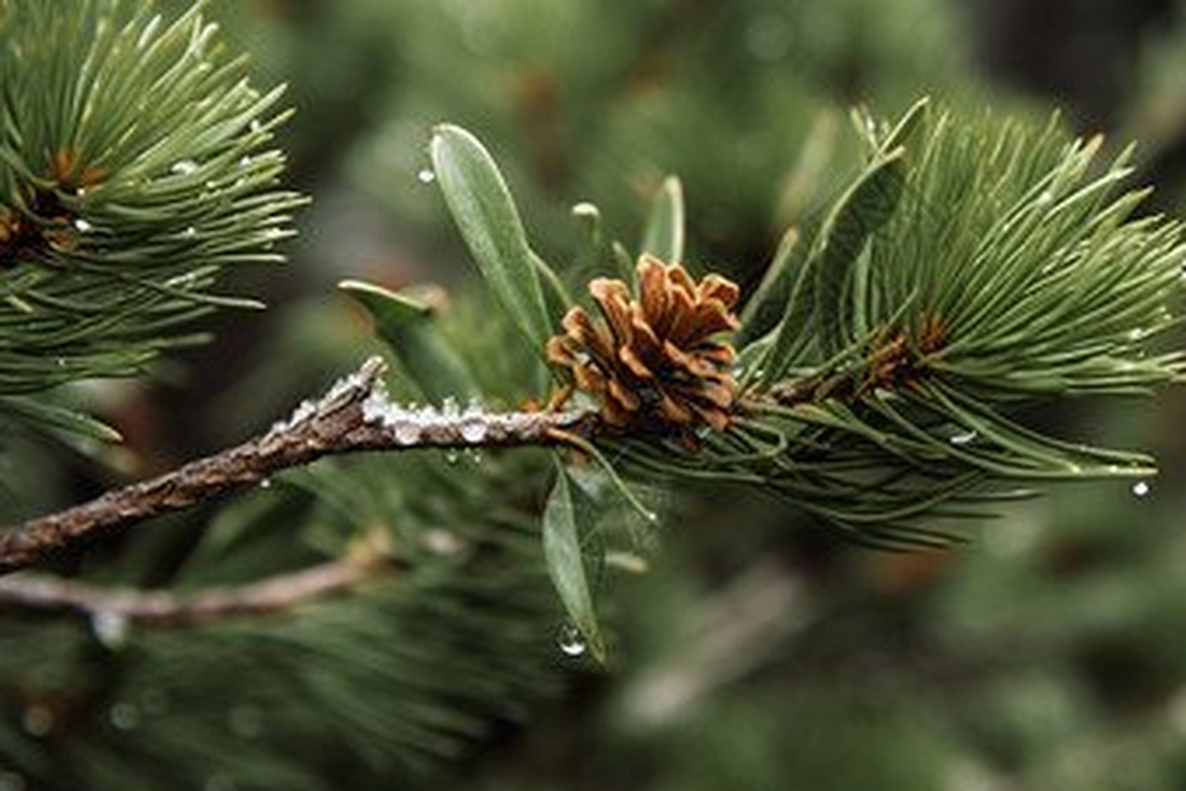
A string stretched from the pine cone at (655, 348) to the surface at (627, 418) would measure 0.6 inches.
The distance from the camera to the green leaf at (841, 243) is 15.2 inches.
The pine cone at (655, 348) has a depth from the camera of 14.2 inches.
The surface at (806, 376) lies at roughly 14.9 inches from the camera.
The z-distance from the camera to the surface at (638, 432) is 14.5 inches.
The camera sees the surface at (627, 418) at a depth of 14.4 inches.
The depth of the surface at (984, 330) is 14.4 inches.
